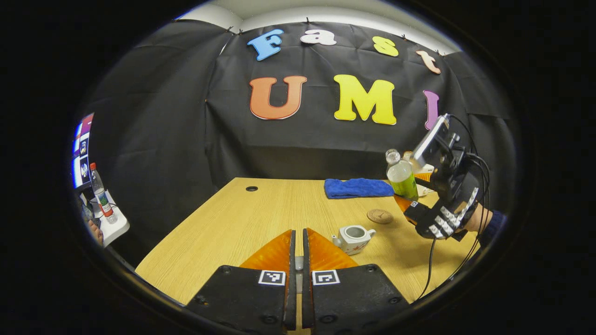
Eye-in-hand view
Q: Please report the distance between the lens and the surface at column 186, row 192.
Options: 185.7 inches | 47.6 inches | 24.1 inches | 94.1 inches
A: 24.1 inches
Q: Tell me the distance from the viewpoint to the surface at column 349, row 221.
Options: 10.7 inches | 22.2 inches | 15.4 inches
A: 15.4 inches
Q: Am I right that the surface at column 302, row 160 is closer to the camera than the surface at column 220, row 239, or not?
Options: No | Yes
A: No
Q: whats closer to the camera the surface at column 213, row 143 or the surface at column 274, row 231
Options: the surface at column 213, row 143 | the surface at column 274, row 231
A: the surface at column 274, row 231
Q: From the camera's point of view, is the surface at column 262, row 184 more than 10 inches away?
Options: Yes | No
A: Yes
Q: Determine the distance from the surface at column 220, row 239 to the surface at column 349, row 221.
Options: 13.7 inches | 22.5 inches
A: 13.7 inches
